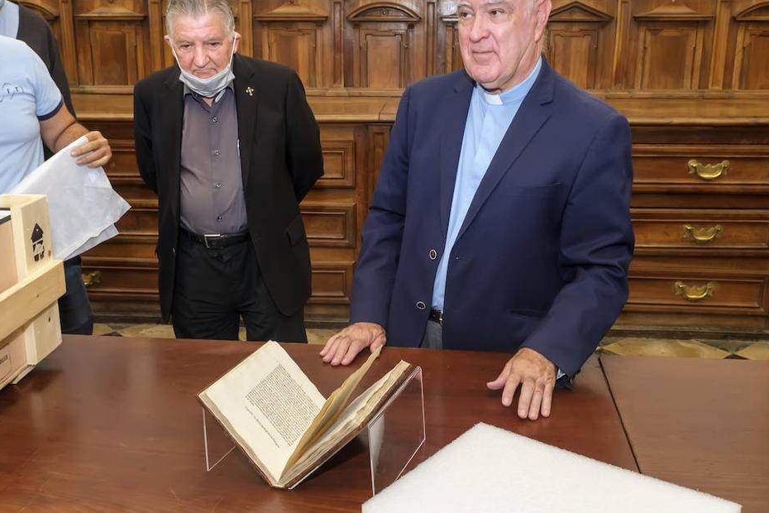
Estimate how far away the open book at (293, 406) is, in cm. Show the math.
Opposite edges: (266, 481), (408, 362)
True size ≈ 32.8 cm
Size in the image = √((408 - 266)² + (481 - 362)²) = 185 px
Focal length ≈ 760 px
Depth = focal length · true size / size in the image = 760 · 32.8 / 185 = 134.7 cm
